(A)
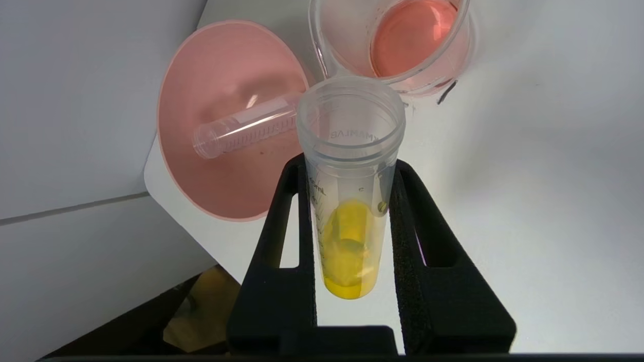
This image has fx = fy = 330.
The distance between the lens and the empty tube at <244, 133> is 28.9 centimetres.
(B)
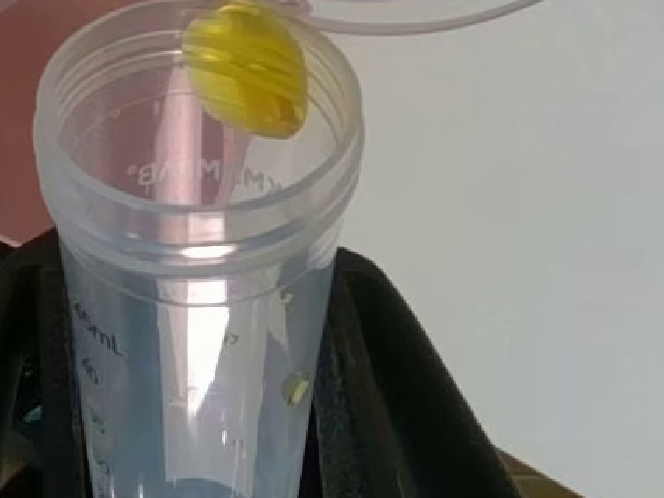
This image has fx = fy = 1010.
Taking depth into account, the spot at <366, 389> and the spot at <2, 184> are 18.7 centimetres apart.
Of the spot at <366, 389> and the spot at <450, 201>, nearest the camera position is the spot at <366, 389>.
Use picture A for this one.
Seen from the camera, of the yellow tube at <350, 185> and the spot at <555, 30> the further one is the spot at <555, 30>.
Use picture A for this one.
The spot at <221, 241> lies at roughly 37.3 centimetres from the camera.
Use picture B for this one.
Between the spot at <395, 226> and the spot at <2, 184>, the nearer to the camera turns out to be the spot at <2, 184>.
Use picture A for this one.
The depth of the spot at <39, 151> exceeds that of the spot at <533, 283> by 4.1 centimetres.
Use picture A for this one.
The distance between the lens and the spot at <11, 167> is 27.7 centimetres.
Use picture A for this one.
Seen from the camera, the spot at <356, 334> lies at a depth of 6.3 centimetres.
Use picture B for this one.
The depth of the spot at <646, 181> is 26.0 centimetres.
